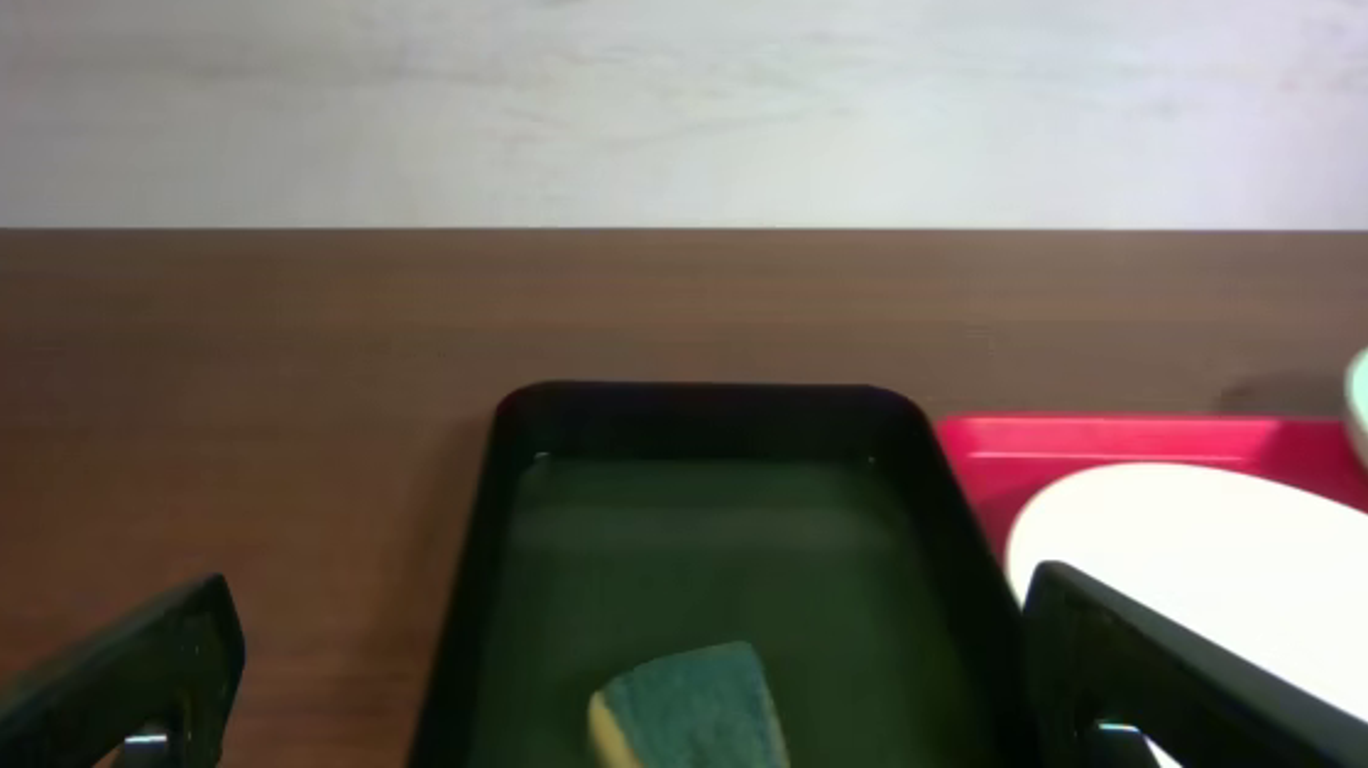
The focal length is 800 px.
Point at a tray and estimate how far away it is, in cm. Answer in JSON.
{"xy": [701, 514], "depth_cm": 34.3}
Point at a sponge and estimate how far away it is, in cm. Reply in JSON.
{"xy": [686, 710], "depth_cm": 23.2}
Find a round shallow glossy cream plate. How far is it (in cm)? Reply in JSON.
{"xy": [1256, 561], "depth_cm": 32.1}
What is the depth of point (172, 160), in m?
0.595
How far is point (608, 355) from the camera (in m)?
0.465
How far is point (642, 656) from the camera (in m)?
0.282
